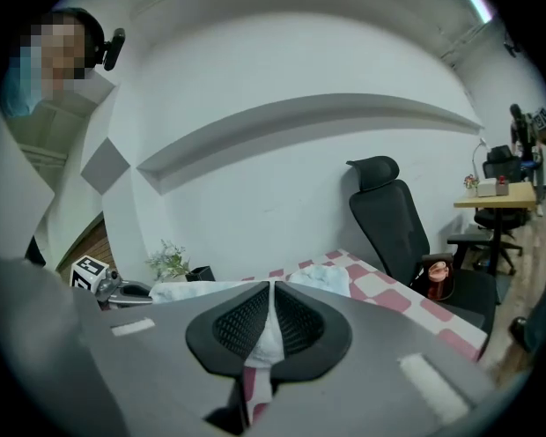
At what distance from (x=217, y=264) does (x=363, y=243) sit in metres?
0.806

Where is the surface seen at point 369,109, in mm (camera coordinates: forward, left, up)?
(585, -613, 686)

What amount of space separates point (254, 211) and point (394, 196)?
0.724 m

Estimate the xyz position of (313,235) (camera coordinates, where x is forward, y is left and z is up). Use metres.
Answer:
(0.654, -0.207, -0.087)

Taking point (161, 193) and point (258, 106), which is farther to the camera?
point (161, 193)

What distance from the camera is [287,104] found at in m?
0.490

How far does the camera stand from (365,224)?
1.500 feet

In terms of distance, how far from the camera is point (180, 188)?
646mm

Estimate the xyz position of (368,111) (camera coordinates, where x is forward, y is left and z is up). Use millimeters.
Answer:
(594, -609, 677)

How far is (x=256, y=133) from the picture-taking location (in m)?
0.623

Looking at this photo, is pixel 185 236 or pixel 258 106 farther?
pixel 185 236

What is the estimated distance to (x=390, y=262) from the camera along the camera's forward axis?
42.2 cm

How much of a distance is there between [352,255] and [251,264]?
480 millimetres

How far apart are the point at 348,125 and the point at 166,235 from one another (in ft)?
3.980

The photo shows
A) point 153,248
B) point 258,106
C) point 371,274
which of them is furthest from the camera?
point 153,248

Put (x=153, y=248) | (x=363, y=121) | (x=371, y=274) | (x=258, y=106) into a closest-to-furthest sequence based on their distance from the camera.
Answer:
1. (x=371, y=274)
2. (x=258, y=106)
3. (x=153, y=248)
4. (x=363, y=121)

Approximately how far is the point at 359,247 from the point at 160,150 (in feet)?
3.746

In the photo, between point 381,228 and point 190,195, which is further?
point 190,195

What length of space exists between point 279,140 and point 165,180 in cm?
69.8

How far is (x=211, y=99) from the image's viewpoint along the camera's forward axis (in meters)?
0.458

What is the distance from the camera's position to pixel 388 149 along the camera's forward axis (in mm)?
616

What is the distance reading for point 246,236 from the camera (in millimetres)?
657

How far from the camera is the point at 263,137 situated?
62.5cm
